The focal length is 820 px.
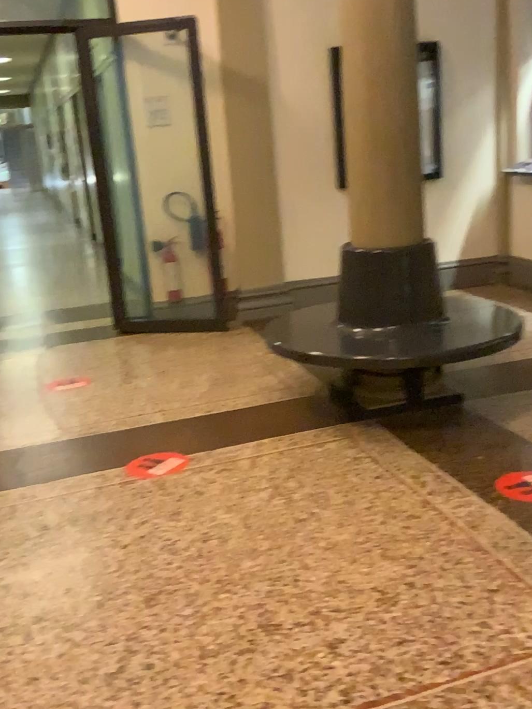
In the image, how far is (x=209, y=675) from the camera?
232cm

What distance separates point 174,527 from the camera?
10.5ft

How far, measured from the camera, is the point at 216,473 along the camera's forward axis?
12.1 ft

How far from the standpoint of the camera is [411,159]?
4093mm

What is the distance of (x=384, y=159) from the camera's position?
404cm

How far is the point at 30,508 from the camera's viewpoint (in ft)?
11.5

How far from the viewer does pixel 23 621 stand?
8.73ft

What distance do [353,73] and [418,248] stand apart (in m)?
0.93

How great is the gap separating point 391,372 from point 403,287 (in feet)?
1.43

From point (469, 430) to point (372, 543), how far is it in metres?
1.17

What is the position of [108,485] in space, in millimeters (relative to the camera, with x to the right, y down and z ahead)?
(-692, 574, 3672)

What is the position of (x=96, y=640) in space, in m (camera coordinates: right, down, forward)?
(-0.51, 0.86, 2.52)

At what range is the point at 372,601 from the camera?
260cm

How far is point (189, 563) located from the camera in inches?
116

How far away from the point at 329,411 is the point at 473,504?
4.11ft

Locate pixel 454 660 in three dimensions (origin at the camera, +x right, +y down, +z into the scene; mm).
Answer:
(521, 846, 2291)
